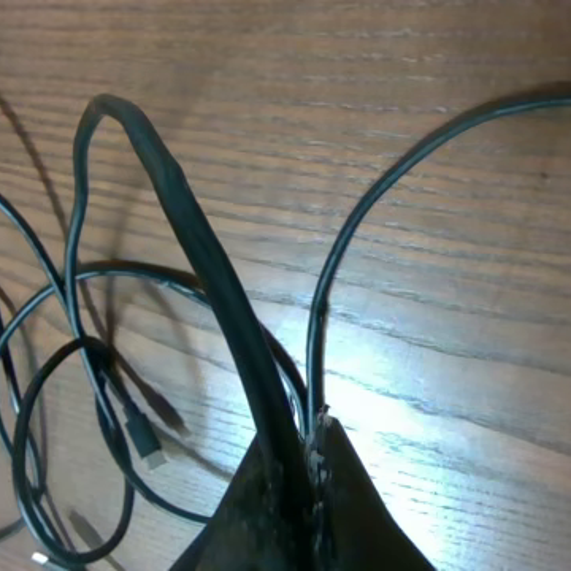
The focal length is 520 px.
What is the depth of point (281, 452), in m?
0.077
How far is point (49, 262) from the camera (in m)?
0.242
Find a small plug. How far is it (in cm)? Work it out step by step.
Position in the image: (140, 427)
Edges: (133, 415), (157, 467)
Span in the image = sqrt((157 - 133)^2 + (467 - 415)^2) = 57 px
True span: about 2.9 cm
Depth = focal length * true span / span in the image = 520 * 2.9 / 57 = 26.5 cm
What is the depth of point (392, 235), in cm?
18.7
